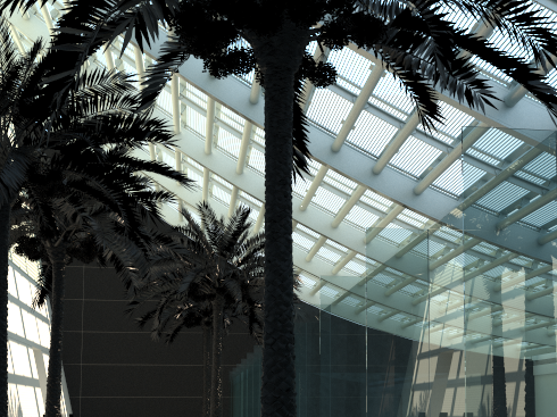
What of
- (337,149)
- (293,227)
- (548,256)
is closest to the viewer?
(548,256)

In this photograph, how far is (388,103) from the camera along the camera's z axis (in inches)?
701

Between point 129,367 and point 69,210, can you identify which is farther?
point 129,367

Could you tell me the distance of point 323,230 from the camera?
26.5m

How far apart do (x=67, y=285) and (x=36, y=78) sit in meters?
25.1

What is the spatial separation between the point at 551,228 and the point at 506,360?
724 mm

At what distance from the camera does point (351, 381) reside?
10.4 metres

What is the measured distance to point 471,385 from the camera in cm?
480

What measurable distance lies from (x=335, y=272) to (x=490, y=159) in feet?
88.7

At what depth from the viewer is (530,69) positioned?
879cm

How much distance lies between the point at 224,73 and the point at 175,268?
59.9 feet

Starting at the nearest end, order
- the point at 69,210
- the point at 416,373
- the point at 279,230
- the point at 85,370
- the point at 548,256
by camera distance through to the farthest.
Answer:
the point at 548,256
the point at 416,373
the point at 279,230
the point at 69,210
the point at 85,370

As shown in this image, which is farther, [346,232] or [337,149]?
[346,232]

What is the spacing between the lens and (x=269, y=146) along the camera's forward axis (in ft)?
27.8

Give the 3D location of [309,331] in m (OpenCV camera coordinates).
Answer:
(0.42, 1.66, 13.32)

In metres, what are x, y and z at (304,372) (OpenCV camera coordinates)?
(0.34, 2.20, 13.20)

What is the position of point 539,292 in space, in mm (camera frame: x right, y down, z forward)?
(1322, 424, 4921)

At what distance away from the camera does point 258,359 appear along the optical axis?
2163 cm

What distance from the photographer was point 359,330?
10.5 m

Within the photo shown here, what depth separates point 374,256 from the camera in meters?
7.79

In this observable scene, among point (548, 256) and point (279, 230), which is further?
point (279, 230)

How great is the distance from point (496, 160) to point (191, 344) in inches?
1332

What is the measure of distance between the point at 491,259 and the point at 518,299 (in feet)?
0.80
